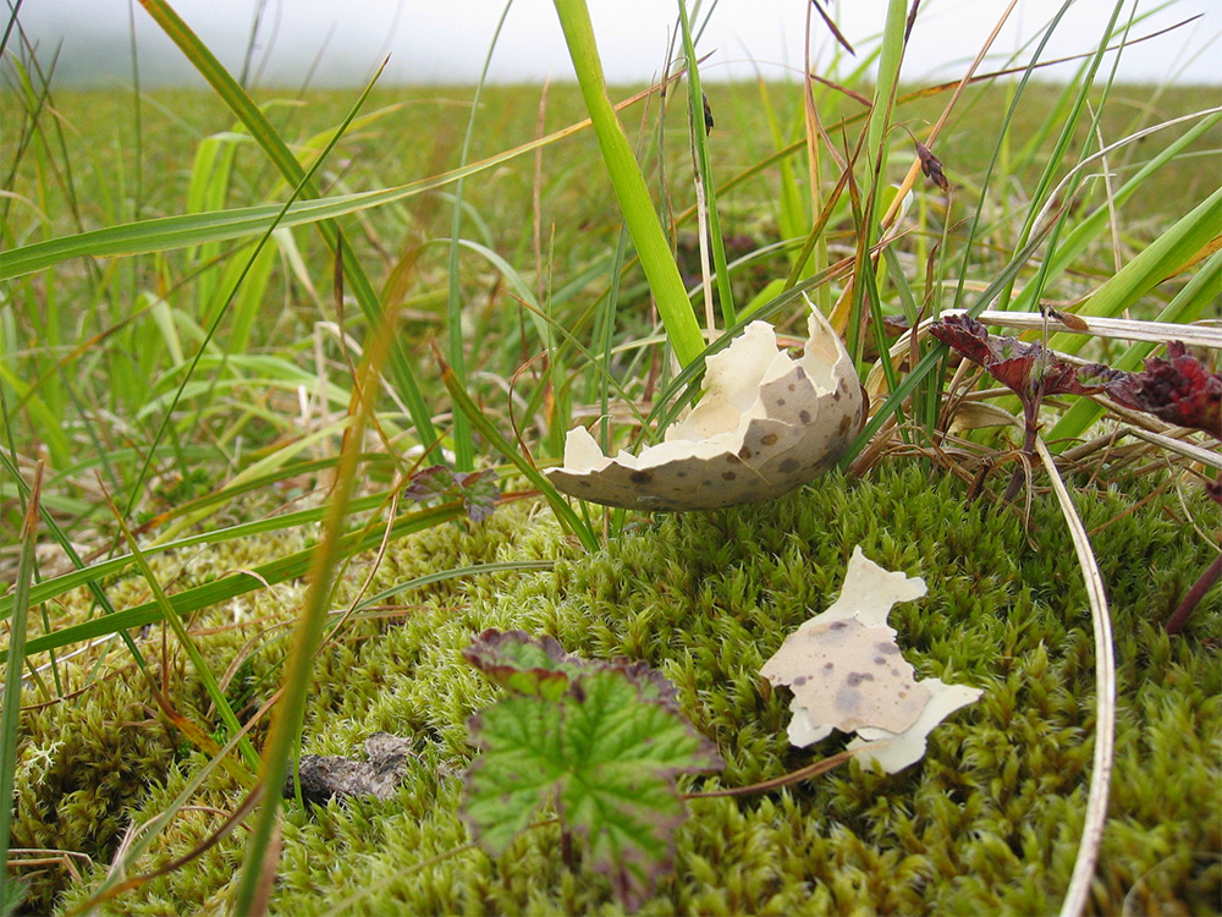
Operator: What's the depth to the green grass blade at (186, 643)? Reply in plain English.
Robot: In this image, the depth of the green grass blade at (186, 643) is roughly 6.4 in.
